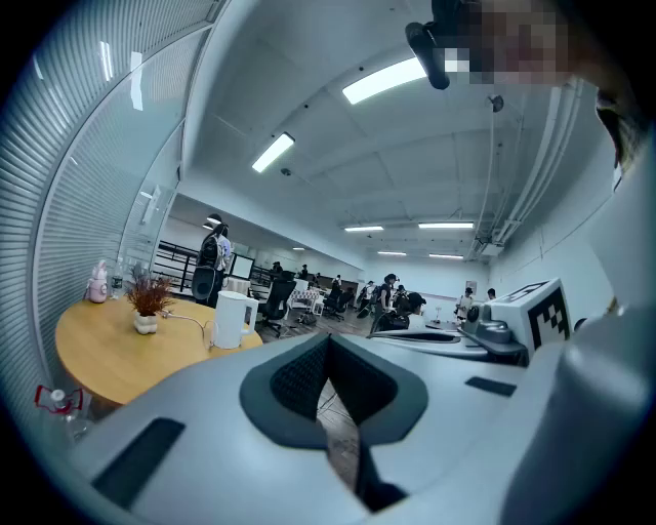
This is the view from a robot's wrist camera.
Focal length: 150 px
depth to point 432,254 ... 5.52m
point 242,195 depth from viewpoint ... 3.56m
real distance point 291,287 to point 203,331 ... 1.96m
